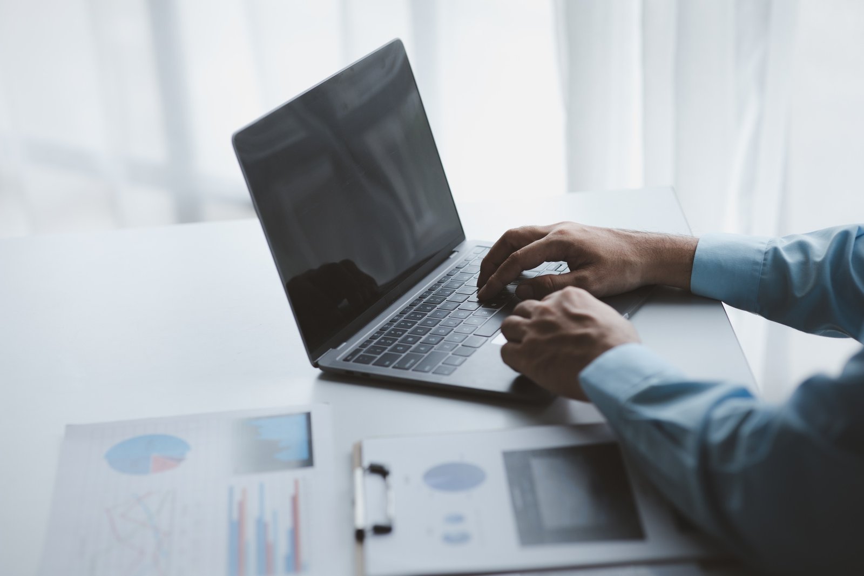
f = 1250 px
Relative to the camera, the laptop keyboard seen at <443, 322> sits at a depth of 1.226 m.
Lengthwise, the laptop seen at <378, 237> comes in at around 0.340 m.
